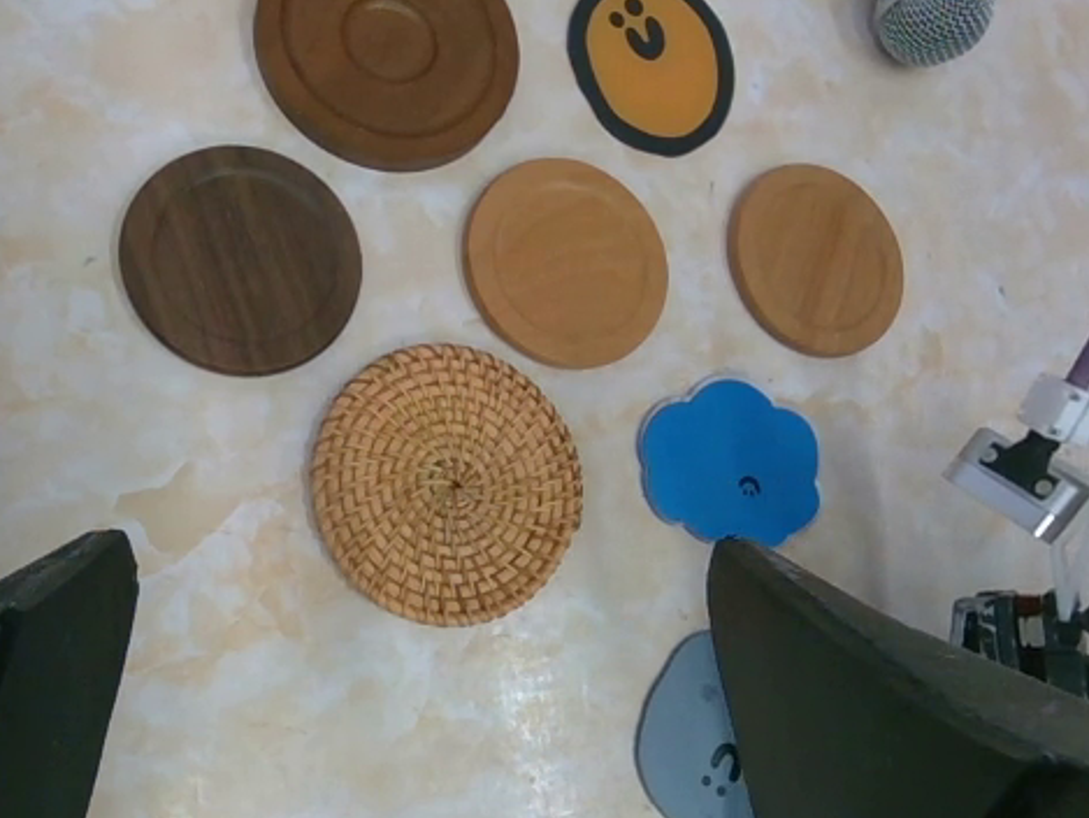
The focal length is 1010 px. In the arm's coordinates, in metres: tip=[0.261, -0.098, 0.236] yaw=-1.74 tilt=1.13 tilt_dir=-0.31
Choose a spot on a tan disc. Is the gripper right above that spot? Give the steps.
Tan disc: at (565, 247)
Where the gripper would land: (242, 631)
Gap right in the picture ≈ 0.124 m
Gap up in the picture ≈ 0.157 m
Picture right, in the arm's axes = (cos(yaw), sin(yaw)) = (cos(-1.74), sin(-1.74)) = (-0.168, -0.986)
Picture up, in the arm's axes = (-sin(yaw), cos(yaw)) = (0.986, -0.168)
Move = gap right × picture right + gap up × picture up = 0.124 × (-0.168, -0.986) + 0.157 × (0.986, -0.168) = (0.134, -0.149) m
New position = tip + move = (0.261, -0.098) + (0.134, -0.149) = (0.395, -0.247) m
Length of the move = √(0.134² + (-0.149)²) = 0.200 m
Lined up (within 0.02 m)? 0.200 ≥ 0.02, so no
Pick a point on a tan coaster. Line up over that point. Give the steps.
Tan coaster: at (449, 468)
Where the gripper would land: (242, 631)
Gap right in the picture ≈ 0.075 m
Gap up in the picture ≈ 0.061 m
Picture right, in the arm's axes = (cos(yaw), sin(yaw)) = (cos(-1.74), sin(-1.74)) = (-0.168, -0.986)
Picture up, in the arm's axes = (-sin(yaw), cos(yaw)) = (0.986, -0.168)
Move = gap right × picture right + gap up × picture up = 0.075 × (-0.168, -0.986) + 0.061 × (0.986, -0.168) = (0.048, -0.084) m
New position = tip + move = (0.261, -0.098) + (0.048, -0.084) = (0.309, -0.182) m
Length of the move = √(0.048² + (-0.084)²) = 0.097 m
Lined up already (within 0.02 m)? 0.097 ≥ 0.02, so no
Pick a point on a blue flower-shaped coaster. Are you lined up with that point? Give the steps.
Blue flower-shaped coaster: at (727, 447)
Where the gripper would land: (242, 631)
Gap right in the picture ≈ 0.199 m
Gap up in the picture ≈ 0.079 m
Picture right, in the arm's axes = (cos(yaw), sin(yaw)) = (cos(-1.74), sin(-1.74)) = (-0.168, -0.986)
Picture up, in the arm's axes = (-sin(yaw), cos(yaw)) = (0.986, -0.168)
Move = gap right × picture right + gap up × picture up = 0.199 × (-0.168, -0.986) + 0.079 × (0.986, -0.168) = (0.044, -0.209) m
New position = tip + move = (0.261, -0.098) + (0.044, -0.209) = (0.305, -0.307) m
Length of the move = √(0.044² + (-0.209)²) = 0.214 m
Lined up (within 0.02 m)? 0.214 ≥ 0.02, so no
